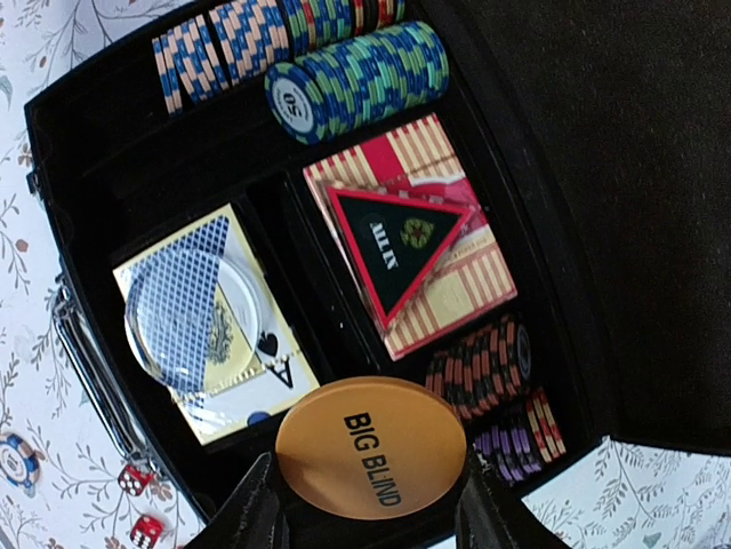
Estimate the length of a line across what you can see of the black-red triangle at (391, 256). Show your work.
True size ≈ 5.1 cm
Opposite edges: (381, 324), (400, 197)
Size in the image = sqrt((400 - 381)^2 + (324 - 197)^2) = 128 px
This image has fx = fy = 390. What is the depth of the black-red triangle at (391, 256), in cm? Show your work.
Depth = focal length * true size / size in the image = 390 * 5.1 / 128 = 15.5 cm
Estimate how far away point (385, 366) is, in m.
0.167
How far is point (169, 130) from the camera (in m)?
0.156
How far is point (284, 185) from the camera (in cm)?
16.3
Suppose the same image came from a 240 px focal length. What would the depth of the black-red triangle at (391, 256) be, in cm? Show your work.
Depth = focal length * true size / size in the image = 240 * 5.1 / 128 = 9.6 cm
